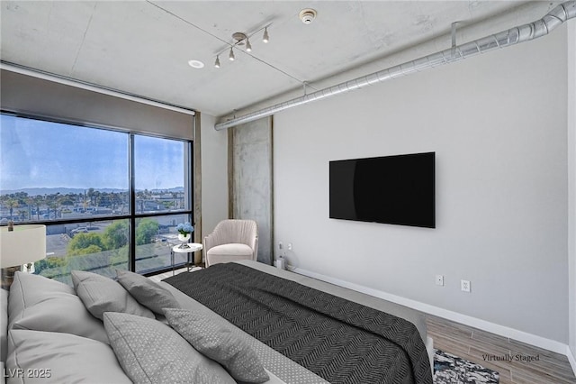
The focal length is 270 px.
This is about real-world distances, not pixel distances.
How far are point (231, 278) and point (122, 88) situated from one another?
3.25 meters

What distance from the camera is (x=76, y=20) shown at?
7.60ft

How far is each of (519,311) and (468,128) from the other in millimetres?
1763

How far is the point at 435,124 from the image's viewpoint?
2912 mm

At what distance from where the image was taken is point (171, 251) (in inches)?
181

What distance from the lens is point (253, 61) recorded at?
3.10 m

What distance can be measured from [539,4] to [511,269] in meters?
2.22

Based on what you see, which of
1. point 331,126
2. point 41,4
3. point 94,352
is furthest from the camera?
point 331,126

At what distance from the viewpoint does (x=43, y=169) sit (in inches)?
133

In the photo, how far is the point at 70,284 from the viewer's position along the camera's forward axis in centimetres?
350

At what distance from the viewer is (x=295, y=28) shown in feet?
8.07

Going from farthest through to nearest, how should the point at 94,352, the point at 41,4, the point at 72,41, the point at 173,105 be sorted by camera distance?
1. the point at 173,105
2. the point at 72,41
3. the point at 41,4
4. the point at 94,352

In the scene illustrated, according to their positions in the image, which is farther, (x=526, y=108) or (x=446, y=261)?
(x=446, y=261)

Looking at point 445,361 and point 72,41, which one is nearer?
point 445,361

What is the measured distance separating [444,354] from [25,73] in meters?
5.26

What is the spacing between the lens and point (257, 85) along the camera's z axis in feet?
12.4

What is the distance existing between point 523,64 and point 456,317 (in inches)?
98.1

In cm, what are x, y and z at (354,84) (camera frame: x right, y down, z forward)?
(76, -123, 307)

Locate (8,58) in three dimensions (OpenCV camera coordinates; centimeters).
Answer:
(-307, -147, 295)

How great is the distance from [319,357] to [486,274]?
86.7 inches

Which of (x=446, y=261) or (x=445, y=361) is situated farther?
(x=446, y=261)

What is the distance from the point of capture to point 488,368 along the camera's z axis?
6.76 feet

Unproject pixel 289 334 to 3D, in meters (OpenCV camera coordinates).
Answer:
(0.01, 0.80, 1.50)
